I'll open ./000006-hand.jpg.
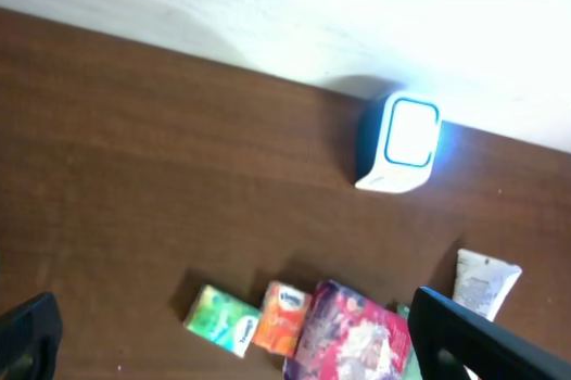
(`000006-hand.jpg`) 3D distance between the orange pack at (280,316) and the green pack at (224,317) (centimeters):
7.1
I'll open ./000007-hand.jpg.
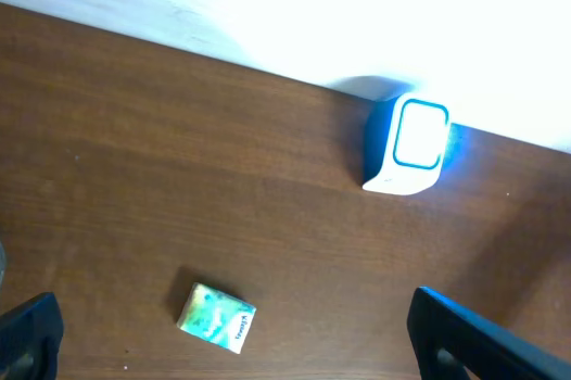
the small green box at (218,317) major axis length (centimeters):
7.7
